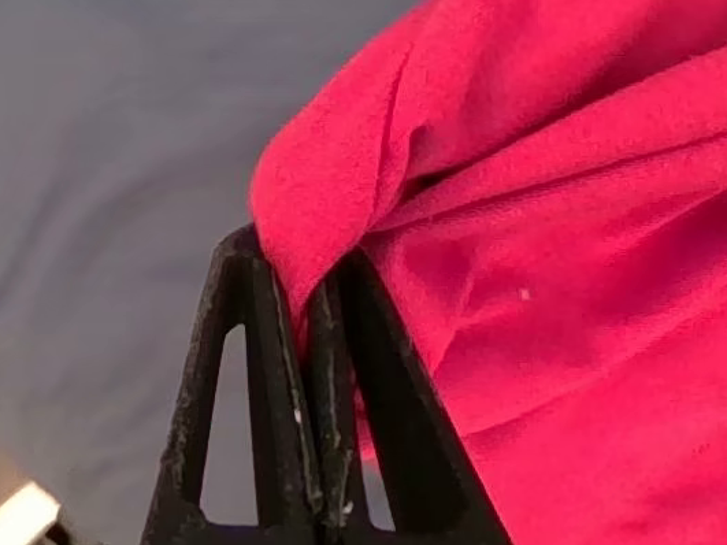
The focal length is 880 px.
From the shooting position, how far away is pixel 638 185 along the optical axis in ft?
0.54

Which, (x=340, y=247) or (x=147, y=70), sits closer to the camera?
(x=340, y=247)

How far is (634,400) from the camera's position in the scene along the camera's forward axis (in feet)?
0.66

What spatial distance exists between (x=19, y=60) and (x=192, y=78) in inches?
2.14

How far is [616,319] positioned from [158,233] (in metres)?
0.13

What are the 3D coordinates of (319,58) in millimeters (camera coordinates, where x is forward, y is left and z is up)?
(232, 12, 57)

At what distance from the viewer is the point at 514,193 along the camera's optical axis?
0.537ft

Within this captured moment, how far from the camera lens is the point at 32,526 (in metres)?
0.63

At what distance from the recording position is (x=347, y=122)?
0.13 meters

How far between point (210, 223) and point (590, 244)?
0.353ft

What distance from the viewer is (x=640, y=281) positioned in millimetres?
184

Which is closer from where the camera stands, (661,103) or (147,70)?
(661,103)

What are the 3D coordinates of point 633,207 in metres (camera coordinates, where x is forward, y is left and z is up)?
(0.167, -0.047, 0.012)

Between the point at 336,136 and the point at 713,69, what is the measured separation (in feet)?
0.23

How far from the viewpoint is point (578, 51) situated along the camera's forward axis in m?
0.16

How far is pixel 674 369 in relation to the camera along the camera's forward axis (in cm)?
19.8

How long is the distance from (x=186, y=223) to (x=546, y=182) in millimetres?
116

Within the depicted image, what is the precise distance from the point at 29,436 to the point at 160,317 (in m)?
0.07

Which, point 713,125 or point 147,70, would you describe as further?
point 147,70

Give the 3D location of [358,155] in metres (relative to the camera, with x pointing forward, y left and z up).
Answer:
(0.125, 0.001, 0.017)

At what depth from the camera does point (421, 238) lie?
0.519 feet
